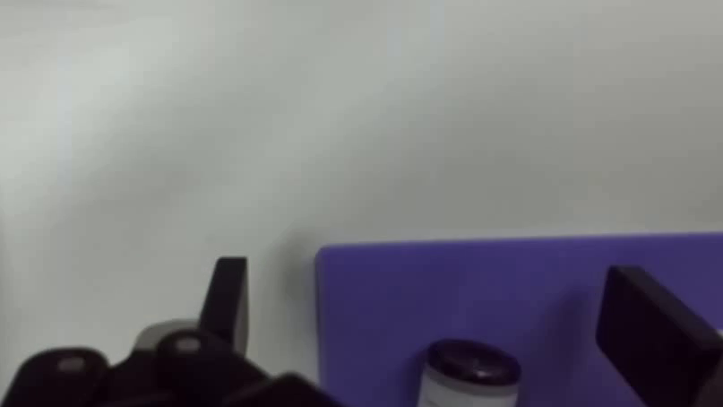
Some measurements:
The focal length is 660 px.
sensor-to-purple mat located at (x=427, y=283) distance (centimeters): 18.1
distance between pixel (x=619, y=306) and pixel (x=399, y=97) (centimeters): 7.4
pixel (x=399, y=97) camera range (centimeters): 17.7
more remote of pixel (x=592, y=364) and pixel (x=619, y=306): pixel (x=592, y=364)
sensor-to-pixel (x=447, y=221) distance (centimeters): 18.2
viewer distance to pixel (x=615, y=140) (centimeters): 18.1
pixel (x=147, y=72) distance to camera (centimeters): 17.3
